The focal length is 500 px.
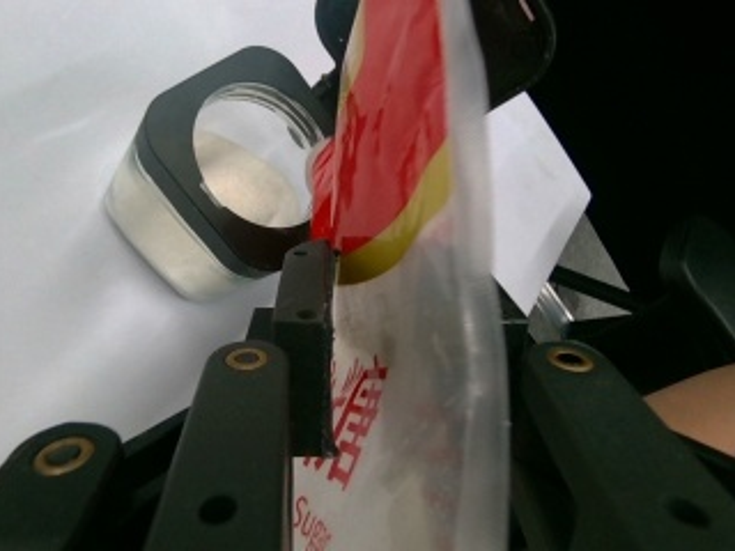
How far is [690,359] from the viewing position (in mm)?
398

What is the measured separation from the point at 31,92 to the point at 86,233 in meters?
0.07

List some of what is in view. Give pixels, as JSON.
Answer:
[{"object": "bag", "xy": [414, 230]}]

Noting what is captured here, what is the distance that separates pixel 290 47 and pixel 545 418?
290 mm

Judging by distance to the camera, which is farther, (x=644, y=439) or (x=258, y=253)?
(x=258, y=253)

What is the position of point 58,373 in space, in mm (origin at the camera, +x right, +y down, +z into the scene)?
(-129, 41, 197)

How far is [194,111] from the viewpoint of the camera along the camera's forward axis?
0.17 m

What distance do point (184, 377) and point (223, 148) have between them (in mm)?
113

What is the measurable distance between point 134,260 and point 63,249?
3.0cm

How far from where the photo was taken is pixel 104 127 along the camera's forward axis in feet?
0.74

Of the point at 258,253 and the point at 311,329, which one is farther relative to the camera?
the point at 258,253

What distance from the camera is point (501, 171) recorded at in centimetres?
39.7

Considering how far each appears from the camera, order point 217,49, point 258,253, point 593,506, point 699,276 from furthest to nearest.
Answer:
1. point 699,276
2. point 217,49
3. point 258,253
4. point 593,506

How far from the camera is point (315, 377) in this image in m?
0.08

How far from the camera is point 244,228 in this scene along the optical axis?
0.561 feet

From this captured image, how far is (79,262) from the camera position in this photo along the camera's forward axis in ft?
0.69

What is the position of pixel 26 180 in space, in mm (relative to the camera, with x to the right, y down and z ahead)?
(-147, -41, 202)

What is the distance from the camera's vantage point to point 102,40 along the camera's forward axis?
23.2 cm
